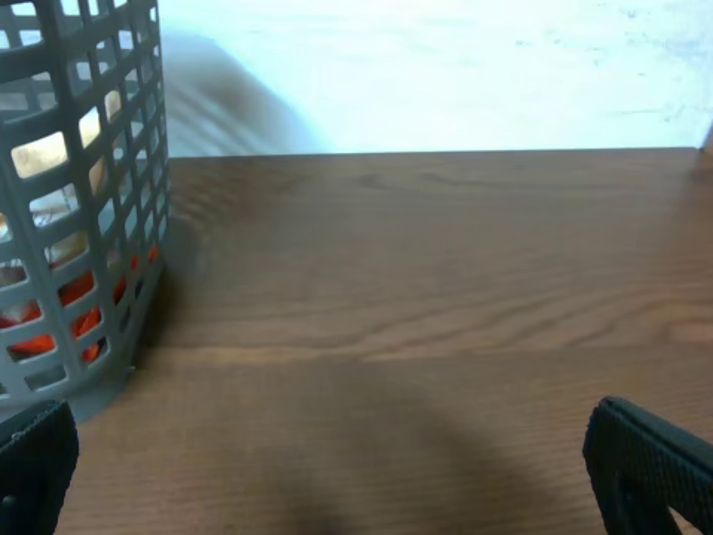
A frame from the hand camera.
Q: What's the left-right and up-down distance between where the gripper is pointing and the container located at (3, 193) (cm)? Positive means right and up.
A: (-12.3, 2.1)
